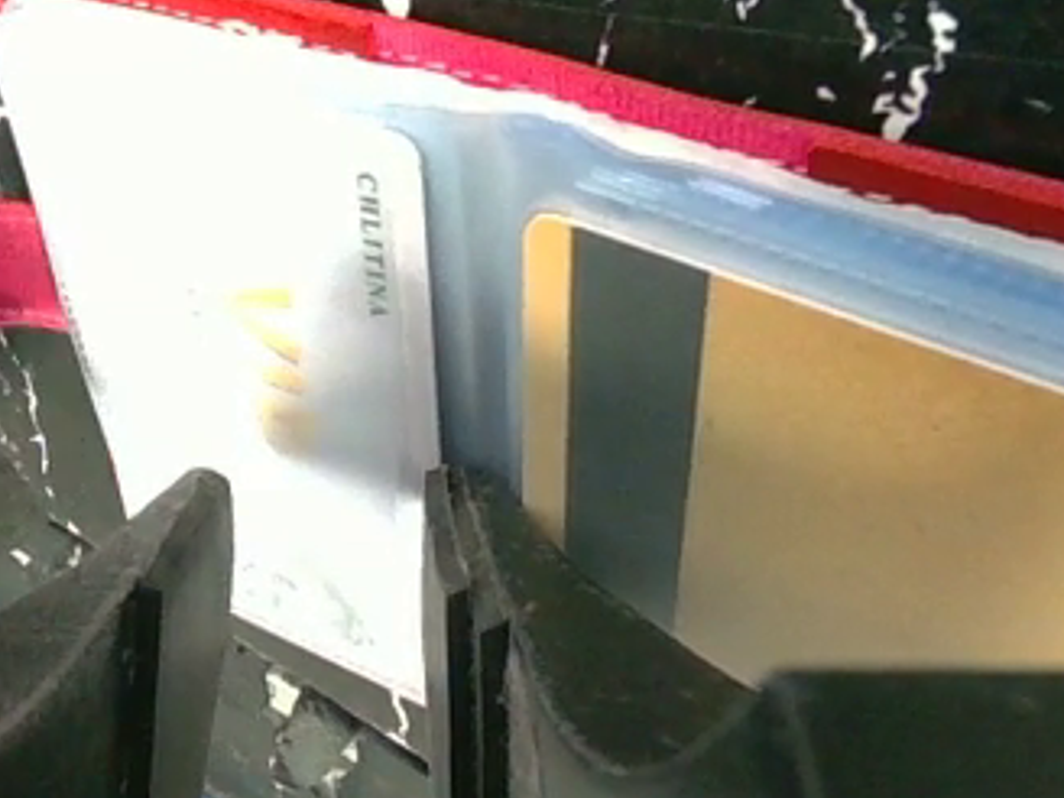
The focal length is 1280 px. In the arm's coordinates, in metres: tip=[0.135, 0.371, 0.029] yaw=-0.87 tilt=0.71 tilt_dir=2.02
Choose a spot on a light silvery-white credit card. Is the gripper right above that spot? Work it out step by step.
Light silvery-white credit card: pixel (231, 335)
Spot straight below the gripper: (355, 463)
Gap right in the picture ≈ -0.018 m
Gap up in the picture ≈ 0.011 m
Picture right, in the arm's axes = (cos(yaw), sin(yaw)) = (cos(-0.87), sin(-0.87)) = (0.645, -0.764)
Picture up, in the arm's axes = (-sin(yaw), cos(yaw)) = (0.764, 0.645)
Move = gap right × picture right + gap up × picture up = -0.018 × (0.645, -0.764) + 0.011 × (0.764, 0.645) = (-0.003, 0.021) m
Target = tip + move = (0.135, 0.371) + (-0.003, 0.021) = (0.132, 0.392) m
Distance to move = √((-0.003)² + 0.021²) = 0.021 m
Lined up (within 0.02 m)? 0.021 ≥ 0.02, so no
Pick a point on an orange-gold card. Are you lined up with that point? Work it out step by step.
Orange-gold card: pixel (913, 494)
Spot straight below the gripper: (355, 463)
Gap right in the picture ≈ 0.059 m
Gap up in the picture ≈ 0.035 m (as if seen from straight overhead; perspective puts the point's pixel below the landing spot)
Picture right, in the arm's axes = (cos(yaw), sin(yaw)) = (cos(-0.87), sin(-0.87)) = (0.645, -0.764)
Picture up, in the arm's axes = (-sin(yaw), cos(yaw)) = (0.764, 0.645)
Move = gap right × picture right + gap up × picture up = 0.059 × (0.645, -0.764) + 0.035 × (0.764, 0.645) = (0.065, -0.023) m
Target = tip + move = (0.135, 0.371) + (0.065, -0.023) = (0.200, 0.348) m
Distance to move = √(0.065² + (-0.023)²) = 0.069 m
Lined up (within 0.02 m)? 0.069 ≥ 0.02, so no
